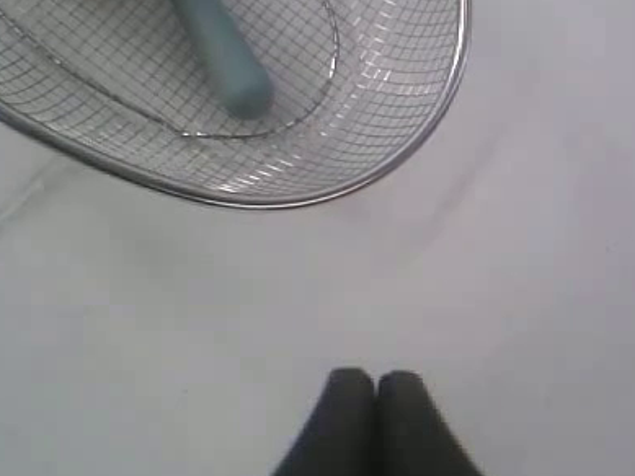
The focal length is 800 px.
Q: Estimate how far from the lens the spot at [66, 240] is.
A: The spot at [66, 240] sits about 13.8in away.
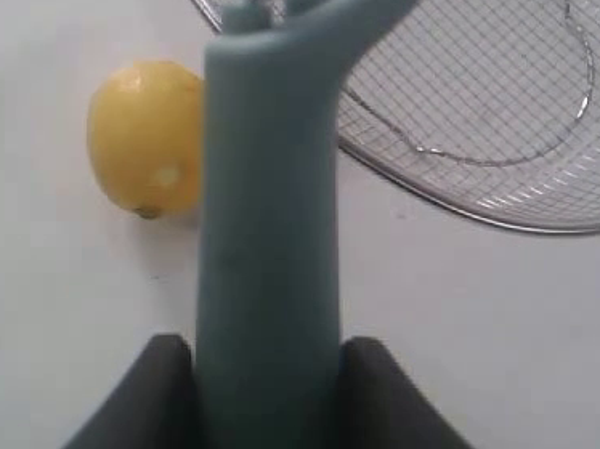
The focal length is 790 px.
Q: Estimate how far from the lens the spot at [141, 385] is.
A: The spot at [141, 385] sits about 3.9in away.
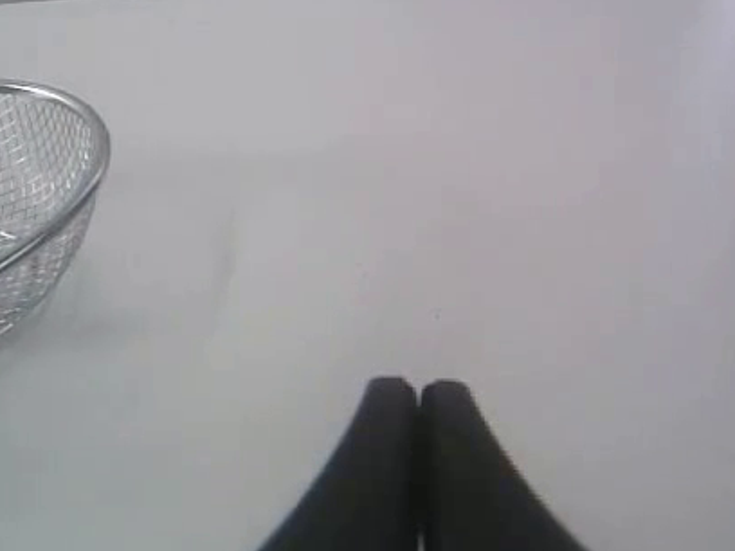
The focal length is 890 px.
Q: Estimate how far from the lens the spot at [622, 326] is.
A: The spot at [622, 326] sits about 13.8in away.
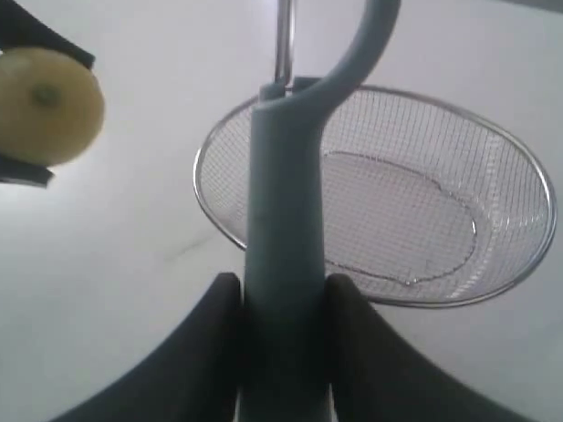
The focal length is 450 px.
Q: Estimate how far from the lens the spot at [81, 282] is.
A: The spot at [81, 282] sits about 17.6in away.
